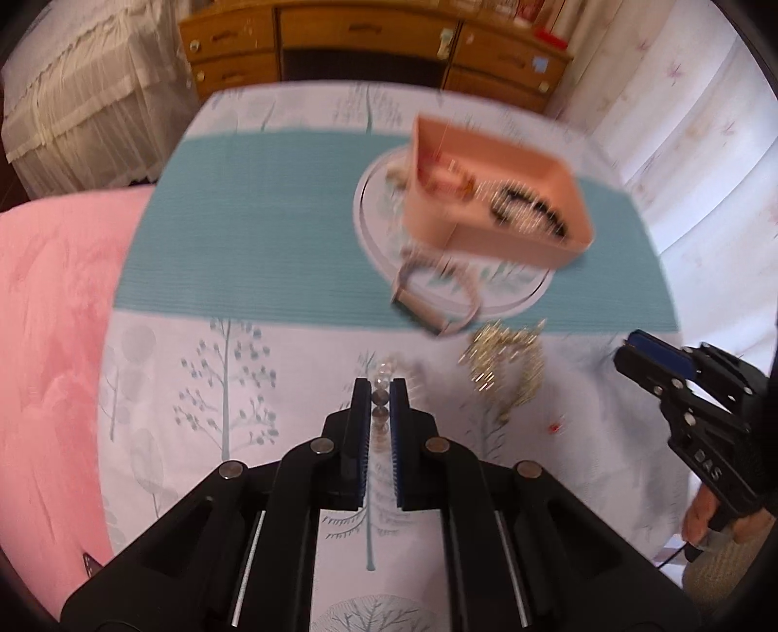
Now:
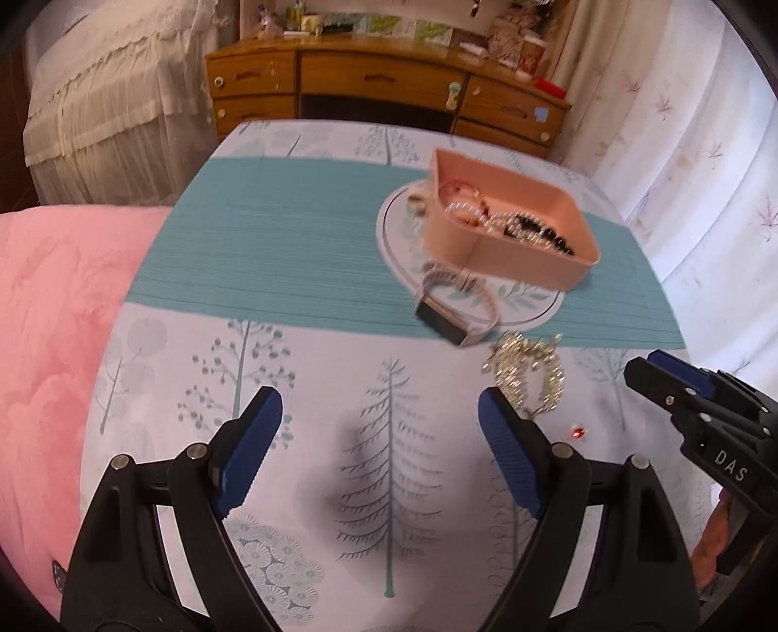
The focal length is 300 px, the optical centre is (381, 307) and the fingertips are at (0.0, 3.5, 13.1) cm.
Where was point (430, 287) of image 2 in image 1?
[408, 274]
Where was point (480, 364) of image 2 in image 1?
[457, 357]
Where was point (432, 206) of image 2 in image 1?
[412, 182]
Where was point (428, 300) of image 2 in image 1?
[404, 293]
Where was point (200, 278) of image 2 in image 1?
[179, 277]
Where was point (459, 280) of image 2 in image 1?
[438, 267]
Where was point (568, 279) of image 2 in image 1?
[558, 259]
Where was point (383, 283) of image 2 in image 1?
[360, 270]
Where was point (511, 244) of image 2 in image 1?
[496, 226]
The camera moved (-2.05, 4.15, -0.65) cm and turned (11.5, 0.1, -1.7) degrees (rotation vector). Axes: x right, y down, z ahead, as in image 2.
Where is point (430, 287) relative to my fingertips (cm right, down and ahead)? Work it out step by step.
Same point in image 1: (408, 274)
Lens distortion: small
With the camera's turn undone = (408, 274) rotated by (-11.5, -0.1, 1.7) degrees = (407, 335)
Parallax in y = 335 - 287 = 48 px
Pixels from centre = 335 - 307 = 28 px
Depth = (focal length * move down - pixels from centre * move ahead) / parallax = (300 * 4.15 - 28 * (-0.65)) / 48 = (1245 - (-18.2)) / 48 = 1263.2 / 48 = 26.3 cm
Right of the camera = (x - centre x) * depth / focal length = (430 - 381) * 26.3 / 300 = 4.3 cm
Down from the camera = (y - centre y) * depth / focal length = (287 - 307) * 26.3 / 300 = -1.8 cm
Offset = (right, down, depth) - fingertips = (4.3, -1.8, 26.3) - (0.0, 3.5, 13.1) = (4.3, -5.3, 13.2) cm
Between the fingers? no
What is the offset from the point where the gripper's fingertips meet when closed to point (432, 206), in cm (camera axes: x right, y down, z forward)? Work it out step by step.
Same point in image 1: (412, 182)
Lens distortion: small
With the camera's turn undone = (412, 182) rotated by (-11.5, -0.1, 1.7) degrees = (412, 249)
Parallax in y = 249 - 206 = 43 px
Pixels from centre = 249 - 307 = -58 px
Depth = (focal length * move down - pixels from centre * move ahead) / parallax = (300 * 4.15 - (-58) * (-0.65)) / 43 = (1245 - 37.7) / 43 = 1207.3 / 43 = 28.1 cm
Right of the camera ≈ 4.9 cm
Down from the camera ≈ -10.0 cm
Offset = (right, down, depth) - fingertips = (4.9, -10.0, 28.1) - (0.0, 3.5, 13.1) = (4.9, -13.5, 15.0) cm
Between the fingers? no
